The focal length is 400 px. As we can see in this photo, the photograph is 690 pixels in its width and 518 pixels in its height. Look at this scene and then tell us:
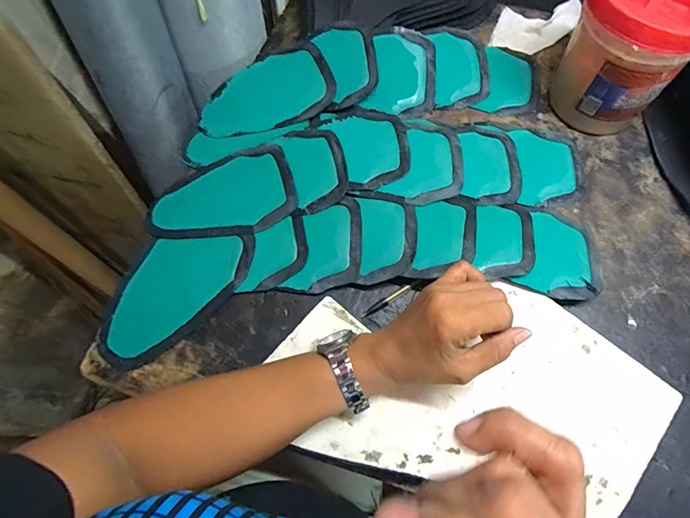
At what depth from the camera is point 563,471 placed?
0.390ft

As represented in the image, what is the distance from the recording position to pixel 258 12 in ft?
1.684

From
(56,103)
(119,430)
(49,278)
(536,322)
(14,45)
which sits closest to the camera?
(119,430)

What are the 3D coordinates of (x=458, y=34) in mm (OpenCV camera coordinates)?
(147, -287, 498)

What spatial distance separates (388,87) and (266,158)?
16.9 centimetres

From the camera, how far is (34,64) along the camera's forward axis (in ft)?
1.528

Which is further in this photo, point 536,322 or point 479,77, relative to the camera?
point 479,77

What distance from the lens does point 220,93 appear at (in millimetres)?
508

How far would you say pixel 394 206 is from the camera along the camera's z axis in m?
0.425

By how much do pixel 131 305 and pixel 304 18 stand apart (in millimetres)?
412

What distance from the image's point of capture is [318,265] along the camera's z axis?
408 mm

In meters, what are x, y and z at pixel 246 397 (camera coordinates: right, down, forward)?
(-0.074, 0.106, 0.315)

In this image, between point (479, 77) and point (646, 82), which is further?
point (479, 77)

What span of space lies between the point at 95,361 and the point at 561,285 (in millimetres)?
446

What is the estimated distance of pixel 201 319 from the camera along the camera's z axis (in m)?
0.403

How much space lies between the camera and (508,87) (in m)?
0.482

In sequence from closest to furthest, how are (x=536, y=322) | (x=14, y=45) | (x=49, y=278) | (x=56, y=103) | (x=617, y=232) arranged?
(x=536, y=322), (x=617, y=232), (x=14, y=45), (x=56, y=103), (x=49, y=278)

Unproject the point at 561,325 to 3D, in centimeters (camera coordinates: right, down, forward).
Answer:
(20.1, 6.1, 35.1)

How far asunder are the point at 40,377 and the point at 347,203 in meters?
0.966

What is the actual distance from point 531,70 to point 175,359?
1.739 feet

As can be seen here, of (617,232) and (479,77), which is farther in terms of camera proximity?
(479,77)

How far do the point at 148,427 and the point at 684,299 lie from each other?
1.612 feet

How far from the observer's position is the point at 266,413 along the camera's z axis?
12.02 inches
